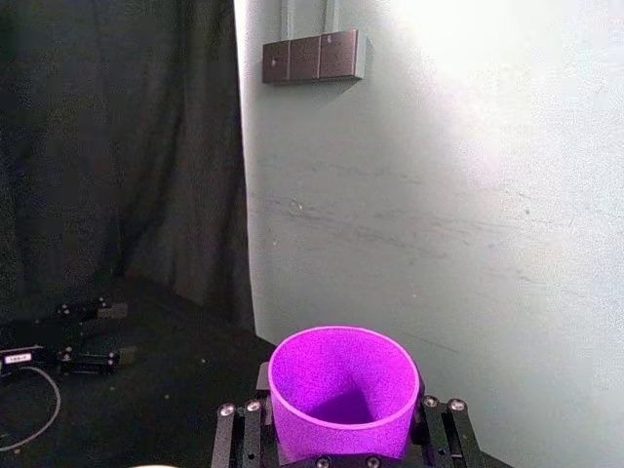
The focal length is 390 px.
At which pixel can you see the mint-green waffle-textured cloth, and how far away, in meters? Not in this picture
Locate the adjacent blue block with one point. No adjacent blue block visible
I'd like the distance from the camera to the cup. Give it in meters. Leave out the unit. 0.163
